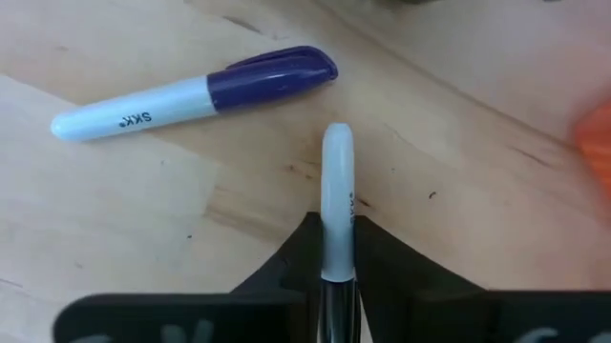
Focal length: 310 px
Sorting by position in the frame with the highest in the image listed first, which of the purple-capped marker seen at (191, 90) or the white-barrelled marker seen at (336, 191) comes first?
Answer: The purple-capped marker.
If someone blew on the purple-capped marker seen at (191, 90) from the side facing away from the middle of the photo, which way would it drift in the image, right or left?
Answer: Right.
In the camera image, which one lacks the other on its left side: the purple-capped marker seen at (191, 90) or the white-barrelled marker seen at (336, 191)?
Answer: The purple-capped marker.
